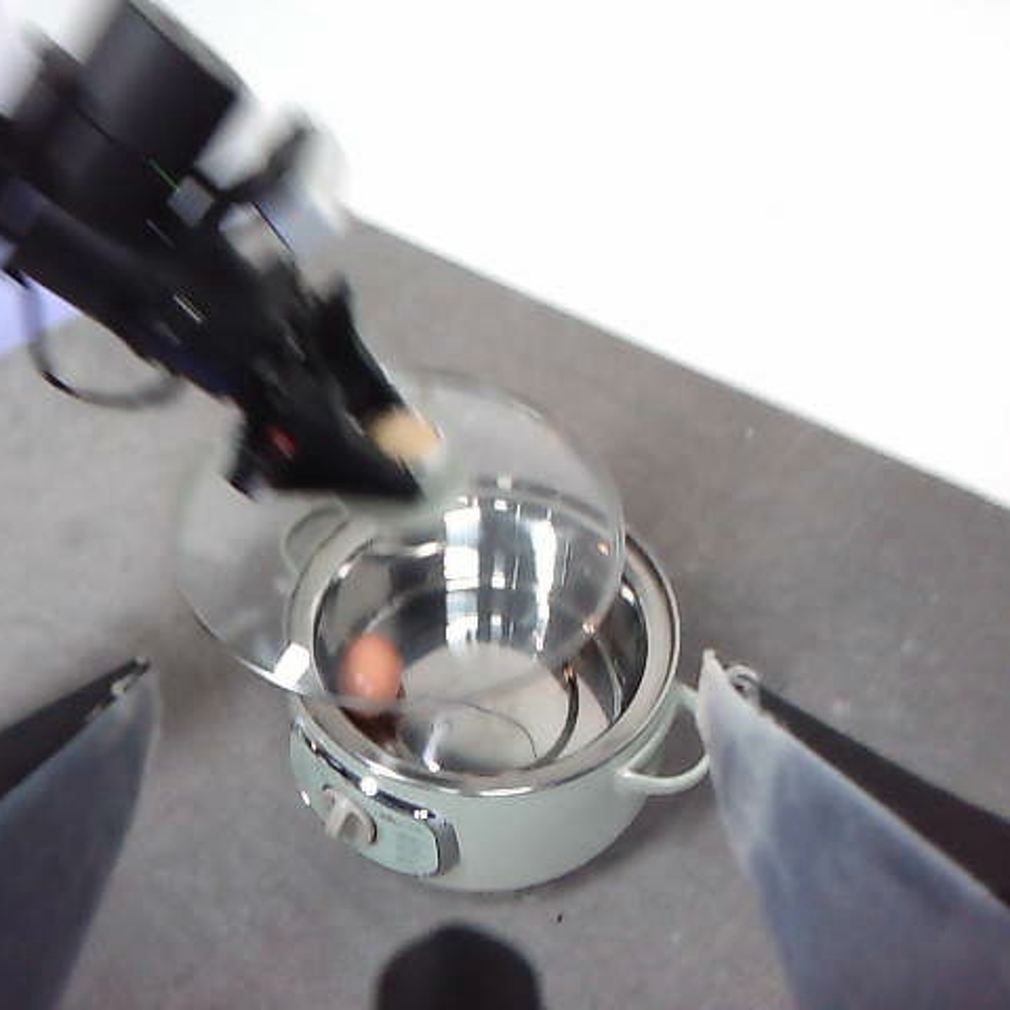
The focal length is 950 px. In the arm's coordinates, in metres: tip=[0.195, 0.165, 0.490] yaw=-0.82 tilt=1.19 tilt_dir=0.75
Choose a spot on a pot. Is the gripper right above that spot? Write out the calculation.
Pot: at (495, 819)
Going straight down, the gripper lands: below the image
Offset right in the image ~ 0.036 m
Offset up in the image ~ 0.172 m
Image right, in the arm's axes = (cos(yaw), sin(yaw)) = (cos(-0.82), sin(-0.82)) = (0.682, -0.731)
Image up, in the arm's axes = (-sin(yaw), cos(yaw)) = (0.731, 0.682)
Move = offset right * image right + offset up * image up = 0.036 * (0.682, -0.731) + 0.172 * (0.731, 0.682) = (0.150, 0.091) m
Goal = tip + move = (0.195, 0.165) + (0.150, 0.091) = (0.345, 0.256) m
Distance to move = sqrt(0.150**2 + 0.091**2) = 0.175 m
Lined up (within 0.02 m)? 0.175 >= 0.02, so no
